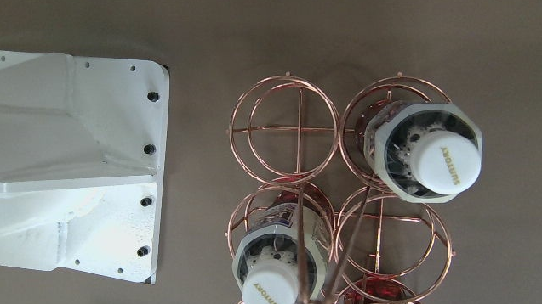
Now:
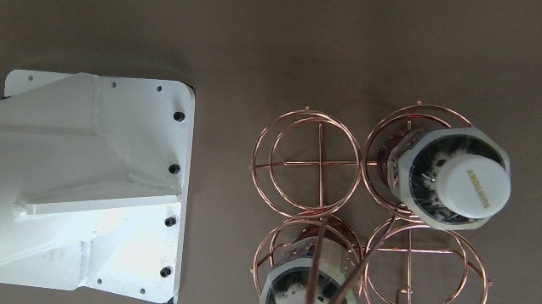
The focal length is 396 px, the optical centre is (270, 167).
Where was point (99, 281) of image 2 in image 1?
[77, 261]
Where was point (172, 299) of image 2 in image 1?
[150, 278]
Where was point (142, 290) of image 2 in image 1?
[120, 270]
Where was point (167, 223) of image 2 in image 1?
[143, 203]
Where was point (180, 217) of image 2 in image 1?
[156, 197]
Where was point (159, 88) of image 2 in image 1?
[133, 68]
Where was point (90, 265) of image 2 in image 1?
[68, 246]
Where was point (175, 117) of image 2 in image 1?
[149, 97]
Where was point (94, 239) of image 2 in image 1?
[70, 220]
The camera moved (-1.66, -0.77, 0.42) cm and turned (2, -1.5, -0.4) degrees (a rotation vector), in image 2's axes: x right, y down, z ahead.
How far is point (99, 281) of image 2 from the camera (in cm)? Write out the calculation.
Match in image 1: (77, 261)
Lens distortion: small
With the camera's turn undone = (77, 261) rotated by (-2, 1.5, 0.4) degrees = (87, 273)
Shift in x = 87 - 99 = -12 px
Pixels from centre = 87 - 270 = -183 px
Depth = (focal length × move right - pixels from centre × move ahead) / shift = (396 × (-1.66) - (-183) × 0.42) / (-12) = (-657.36 - (-76.86)) / (-12) = -580.5 / (-12) = 48.4 cm
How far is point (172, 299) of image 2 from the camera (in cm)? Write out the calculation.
Match in image 1: (150, 278)
Lens distortion: small
With the camera's turn undone = (150, 278) rotated by (-2, 1.5, 0.4) degrees = (159, 291)
Shift in x = 159 - 172 = -13 px
Pixels from centre = 159 - 270 = -111 px
Depth = (focal length × move right - pixels from centre × move ahead) / shift = (396 × (-1.66) - (-111) × 0.42) / (-13) = (-657.36 - (-46.62)) / (-13) = -610.74 / (-13) = 47.0 cm
